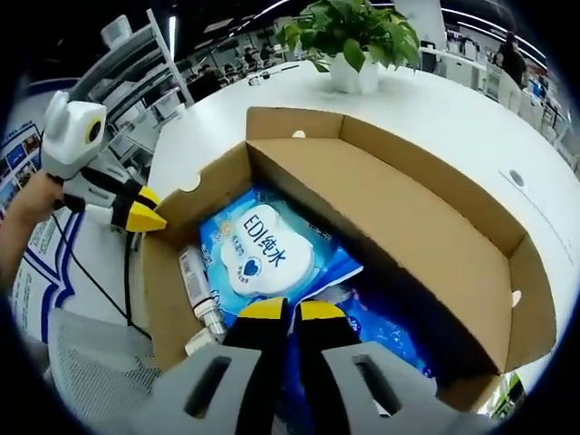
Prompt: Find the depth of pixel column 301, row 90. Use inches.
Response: That's 21.6 inches.

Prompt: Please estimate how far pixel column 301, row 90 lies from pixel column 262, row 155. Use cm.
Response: It comes to 52.9 centimetres.

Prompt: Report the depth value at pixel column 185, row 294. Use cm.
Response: 16.3 centimetres from the camera.

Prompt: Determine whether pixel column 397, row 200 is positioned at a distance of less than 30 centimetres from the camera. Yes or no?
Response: Yes.

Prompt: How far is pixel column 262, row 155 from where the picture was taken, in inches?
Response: 6.7 inches.

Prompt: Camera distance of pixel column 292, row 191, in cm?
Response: 15.2 centimetres or so.

